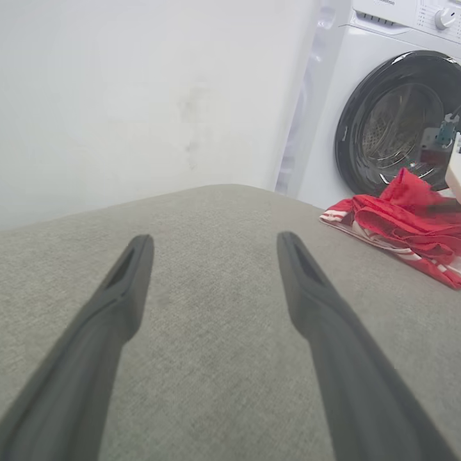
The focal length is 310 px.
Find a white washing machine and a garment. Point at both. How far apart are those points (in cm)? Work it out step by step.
White washing machine: pixel (402, 52), depth ≈ 94.5 cm
Garment: pixel (439, 241), depth ≈ 32.5 cm
Difference in the image plane ≈ 61.8 cm
Depth difference = 94.5 − 32.5 = 62.0 cm
Distance = √(difference in the image plane² + depth difference²) = √(61.8² + 62.0²) = 87.5 cm
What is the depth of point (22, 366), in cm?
14.7
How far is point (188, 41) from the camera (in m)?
0.599
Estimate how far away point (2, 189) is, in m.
0.424
